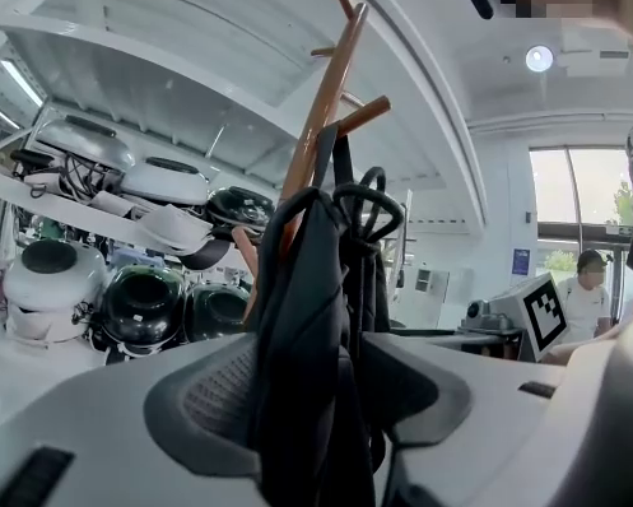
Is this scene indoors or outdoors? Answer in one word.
Indoors
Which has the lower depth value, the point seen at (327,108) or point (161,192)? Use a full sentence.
Comparing how far the point seen at (327,108) and point (161,192) are from the camera, the nearer is the point seen at (327,108).
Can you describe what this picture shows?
A black bag with straps hangs from a wooden stand in a bright white room, with shelves of rounded white and dark helmet-like objects on the left and a person in white near a window on the right.
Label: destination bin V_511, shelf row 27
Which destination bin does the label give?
The label gives destination bin V_511.
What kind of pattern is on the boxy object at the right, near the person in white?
A black and white blocky marker pattern
